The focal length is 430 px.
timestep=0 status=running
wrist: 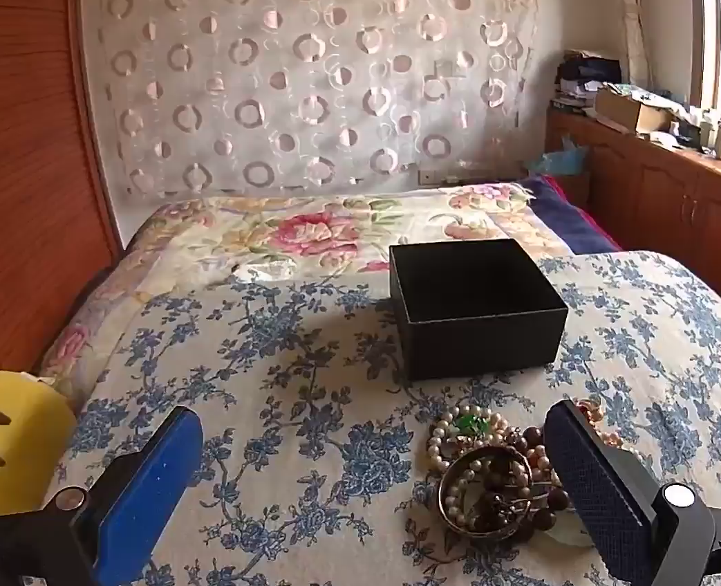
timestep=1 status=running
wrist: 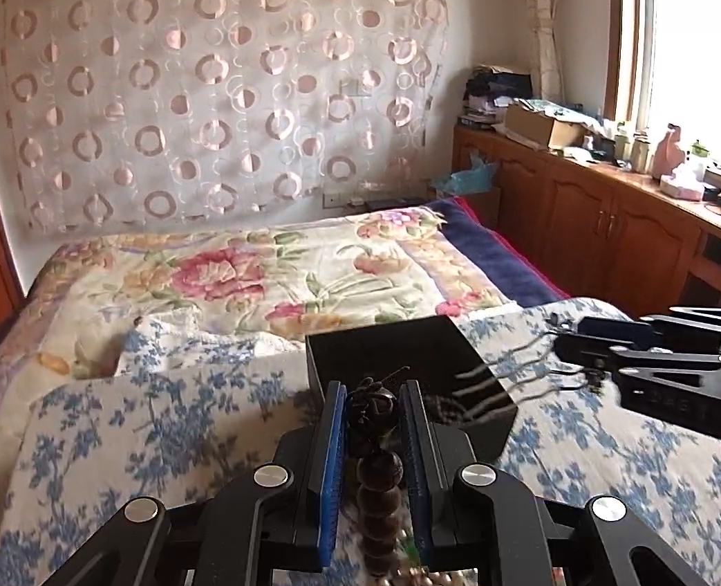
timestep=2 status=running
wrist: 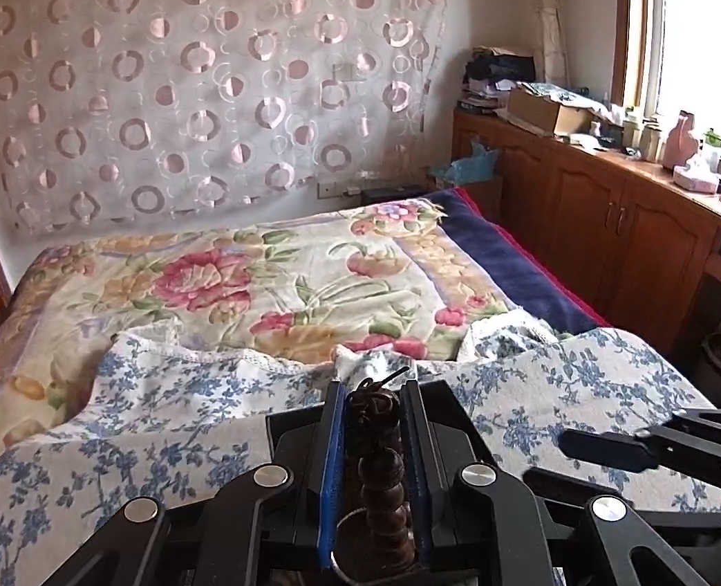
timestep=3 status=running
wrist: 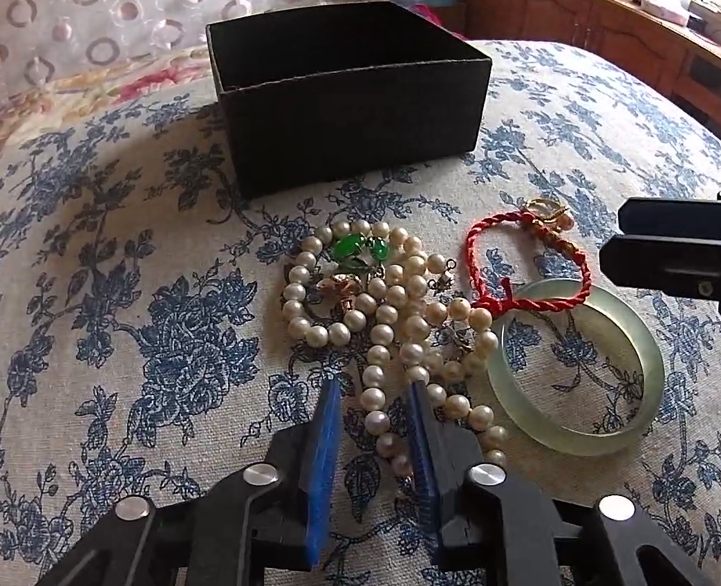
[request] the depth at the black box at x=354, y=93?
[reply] about 16.8 cm
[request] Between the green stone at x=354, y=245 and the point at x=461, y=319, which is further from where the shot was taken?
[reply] the green stone at x=354, y=245
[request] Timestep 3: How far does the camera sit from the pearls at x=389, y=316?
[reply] about 14.4 cm
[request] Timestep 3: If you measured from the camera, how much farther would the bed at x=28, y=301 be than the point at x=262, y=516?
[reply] about 8.4 cm
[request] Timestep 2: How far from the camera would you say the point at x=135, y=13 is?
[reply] about 135.4 cm
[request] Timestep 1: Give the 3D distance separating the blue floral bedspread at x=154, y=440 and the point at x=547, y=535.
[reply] about 33.0 cm
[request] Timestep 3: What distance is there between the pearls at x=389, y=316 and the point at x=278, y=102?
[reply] about 9.7 cm
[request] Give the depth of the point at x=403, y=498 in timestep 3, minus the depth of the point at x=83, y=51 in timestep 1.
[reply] -130.2 cm
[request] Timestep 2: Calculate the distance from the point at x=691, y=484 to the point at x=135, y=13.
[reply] about 215.8 cm
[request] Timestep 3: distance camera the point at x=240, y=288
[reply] about 16.1 cm
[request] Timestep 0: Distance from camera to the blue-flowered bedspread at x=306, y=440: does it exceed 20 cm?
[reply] yes
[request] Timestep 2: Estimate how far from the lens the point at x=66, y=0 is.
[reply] about 118.4 cm
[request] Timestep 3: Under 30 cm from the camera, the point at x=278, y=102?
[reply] yes
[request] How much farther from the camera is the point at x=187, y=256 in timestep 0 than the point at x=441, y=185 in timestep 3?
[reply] 91.6 cm
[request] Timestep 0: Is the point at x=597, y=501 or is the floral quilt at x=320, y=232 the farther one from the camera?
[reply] the floral quilt at x=320, y=232
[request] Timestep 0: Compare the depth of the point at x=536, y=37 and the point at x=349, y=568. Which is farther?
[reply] the point at x=536, y=37
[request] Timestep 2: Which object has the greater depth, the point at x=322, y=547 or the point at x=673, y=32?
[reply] the point at x=673, y=32
